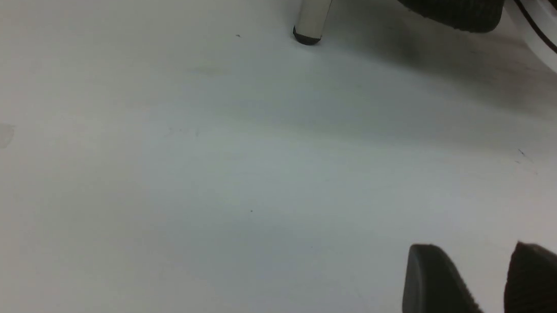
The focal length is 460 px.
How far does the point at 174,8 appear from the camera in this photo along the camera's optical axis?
34.5 centimetres

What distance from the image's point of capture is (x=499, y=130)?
0.35 meters

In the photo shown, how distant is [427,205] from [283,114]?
107 millimetres

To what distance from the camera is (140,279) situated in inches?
8.03

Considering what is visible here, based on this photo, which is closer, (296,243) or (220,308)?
(220,308)

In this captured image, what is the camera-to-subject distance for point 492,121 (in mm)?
352

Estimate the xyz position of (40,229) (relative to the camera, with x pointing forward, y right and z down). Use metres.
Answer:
(0.209, -0.105, 0.033)

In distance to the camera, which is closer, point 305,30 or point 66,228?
point 66,228

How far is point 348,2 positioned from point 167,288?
312mm

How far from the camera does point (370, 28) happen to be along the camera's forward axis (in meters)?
0.40

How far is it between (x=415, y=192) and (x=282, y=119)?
0.312 ft

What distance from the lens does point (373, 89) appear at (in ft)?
1.12

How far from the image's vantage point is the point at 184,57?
0.31 metres

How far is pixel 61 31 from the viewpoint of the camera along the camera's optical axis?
299 mm

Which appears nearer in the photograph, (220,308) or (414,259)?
(414,259)

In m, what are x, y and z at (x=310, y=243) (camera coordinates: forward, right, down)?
(0.237, 0.017, 0.045)

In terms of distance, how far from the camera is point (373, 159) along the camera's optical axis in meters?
0.29

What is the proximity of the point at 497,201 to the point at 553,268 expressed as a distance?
0.21 metres

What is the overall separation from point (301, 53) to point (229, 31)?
55 millimetres

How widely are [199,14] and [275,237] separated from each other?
194 mm

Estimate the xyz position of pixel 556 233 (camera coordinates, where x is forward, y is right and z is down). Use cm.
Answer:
(28.6, 17.7, 4.9)

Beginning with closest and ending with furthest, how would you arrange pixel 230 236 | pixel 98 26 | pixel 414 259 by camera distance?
pixel 414 259 → pixel 230 236 → pixel 98 26

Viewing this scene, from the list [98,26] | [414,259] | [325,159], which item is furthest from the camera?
[98,26]
